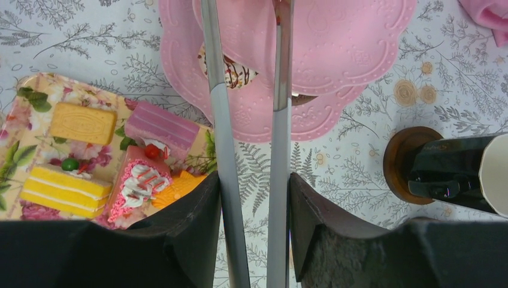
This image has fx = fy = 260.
For my lab report, what is the width of the pink cake seen at (152, 124), in meters?
Answer: 0.037
I'm about to grab the yellow cake seen at (66, 191). How wide is it, in meters?
Answer: 0.036
How long is the pink cake seen at (152, 124), as best you can tell, in meters?
Answer: 0.064
